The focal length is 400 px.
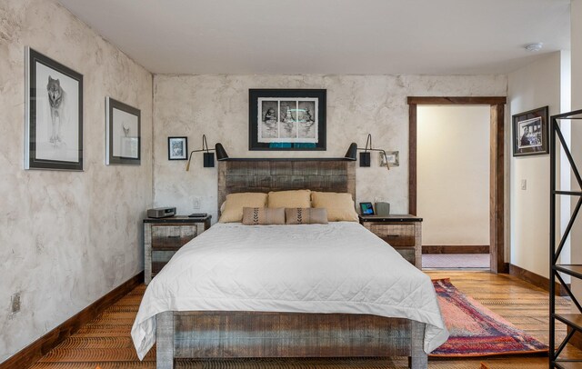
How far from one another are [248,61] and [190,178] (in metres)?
1.65

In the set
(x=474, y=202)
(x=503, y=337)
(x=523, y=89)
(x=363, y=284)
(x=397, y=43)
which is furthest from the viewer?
(x=474, y=202)

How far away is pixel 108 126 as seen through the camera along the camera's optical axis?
3.79 metres

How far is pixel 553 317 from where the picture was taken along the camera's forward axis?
96.1 inches

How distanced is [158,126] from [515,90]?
4.46 m

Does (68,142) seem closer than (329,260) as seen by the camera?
No

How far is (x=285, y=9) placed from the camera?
3064 mm

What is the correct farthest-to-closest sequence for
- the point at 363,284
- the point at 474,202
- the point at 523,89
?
the point at 474,202 > the point at 523,89 > the point at 363,284

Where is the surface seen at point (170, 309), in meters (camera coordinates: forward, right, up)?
(2.41, -0.73, -0.76)

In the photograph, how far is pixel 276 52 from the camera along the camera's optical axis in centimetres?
412

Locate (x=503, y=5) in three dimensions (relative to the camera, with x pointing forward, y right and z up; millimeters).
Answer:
(3029, 1618, 1361)

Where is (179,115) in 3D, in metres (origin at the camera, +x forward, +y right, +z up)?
(5.01, -1.40, 0.86)

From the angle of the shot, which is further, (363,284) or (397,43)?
(397,43)

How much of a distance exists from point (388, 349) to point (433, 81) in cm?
371

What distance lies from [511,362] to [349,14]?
2786mm

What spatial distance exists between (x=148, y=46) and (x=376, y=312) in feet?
10.7

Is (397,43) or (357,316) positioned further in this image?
(397,43)

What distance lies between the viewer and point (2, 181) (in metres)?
2.39

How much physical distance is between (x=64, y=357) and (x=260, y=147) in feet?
9.99

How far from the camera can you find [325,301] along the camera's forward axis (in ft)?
7.98

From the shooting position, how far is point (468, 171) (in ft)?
21.2

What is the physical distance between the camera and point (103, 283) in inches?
146

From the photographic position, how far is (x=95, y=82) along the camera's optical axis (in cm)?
357
